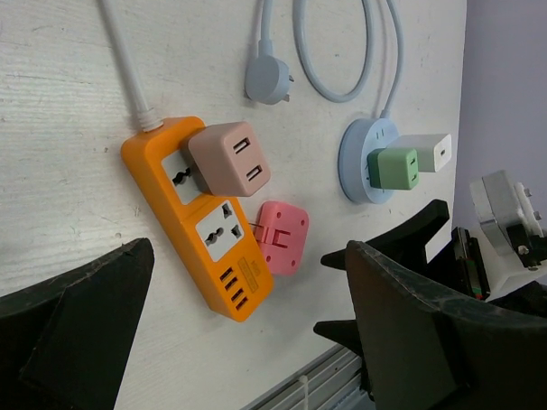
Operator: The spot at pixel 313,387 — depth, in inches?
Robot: 16.6 in
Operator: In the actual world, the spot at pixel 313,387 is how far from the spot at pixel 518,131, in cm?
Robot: 58.7 cm
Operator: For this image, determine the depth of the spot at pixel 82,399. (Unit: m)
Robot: 0.092 m
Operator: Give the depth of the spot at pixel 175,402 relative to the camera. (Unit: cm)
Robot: 27.6 cm
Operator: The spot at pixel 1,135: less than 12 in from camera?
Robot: yes
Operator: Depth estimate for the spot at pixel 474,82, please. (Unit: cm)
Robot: 69.5 cm
